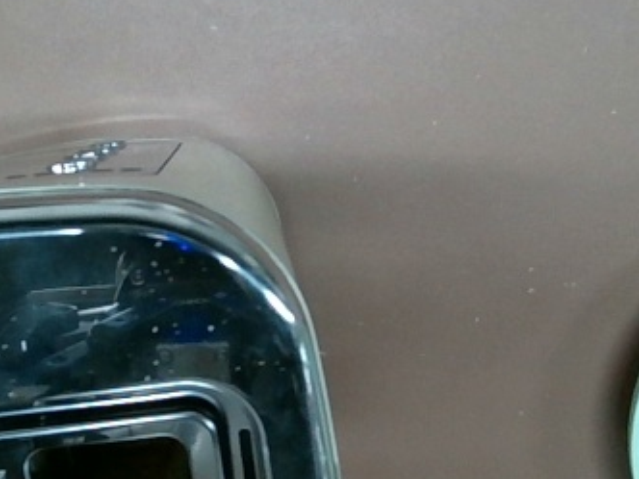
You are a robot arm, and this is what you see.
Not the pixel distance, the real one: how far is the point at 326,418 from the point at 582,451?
25.4 cm.

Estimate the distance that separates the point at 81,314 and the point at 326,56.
20.5 cm.

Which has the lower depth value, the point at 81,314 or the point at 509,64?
The point at 81,314.

